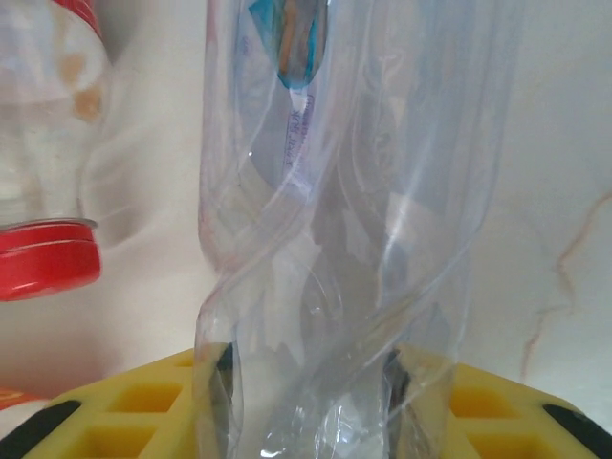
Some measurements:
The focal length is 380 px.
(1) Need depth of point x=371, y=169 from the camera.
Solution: Approx. 125 mm.
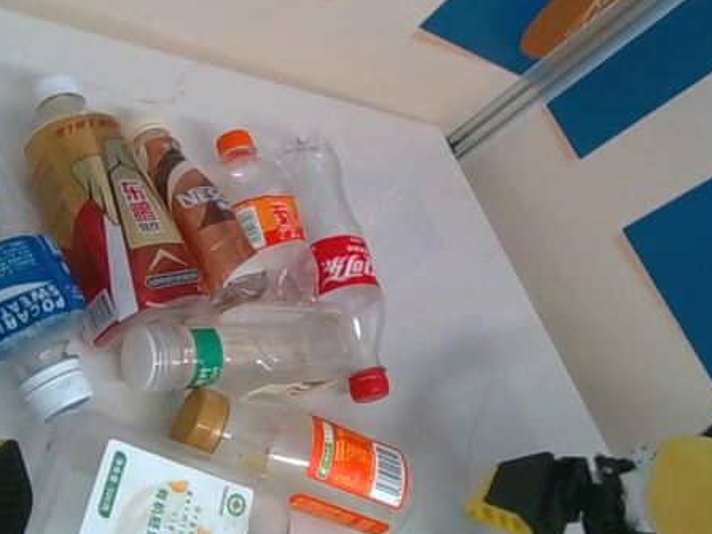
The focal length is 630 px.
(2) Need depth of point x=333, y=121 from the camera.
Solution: Approx. 710 mm.
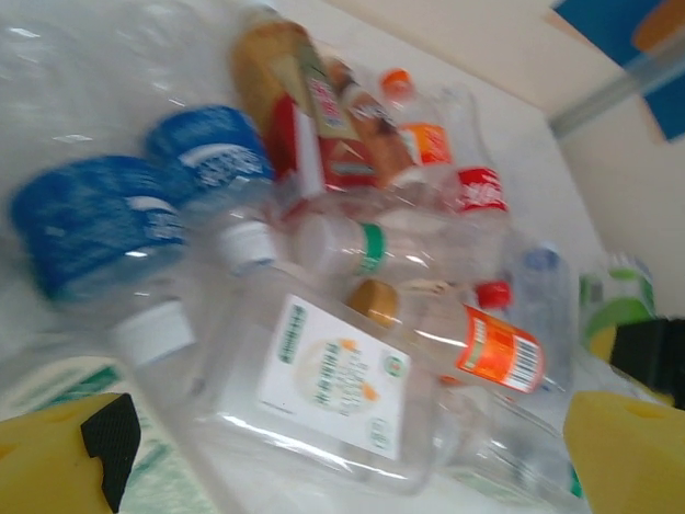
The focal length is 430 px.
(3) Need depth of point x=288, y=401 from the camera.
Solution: Approx. 203 mm.
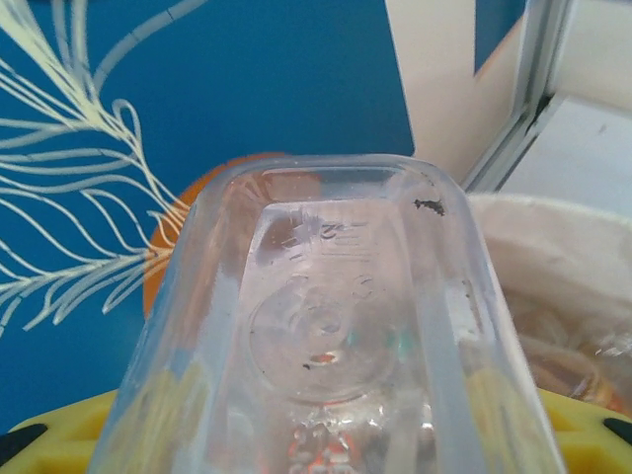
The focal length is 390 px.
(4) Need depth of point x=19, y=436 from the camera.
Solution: Approx. 60 mm.
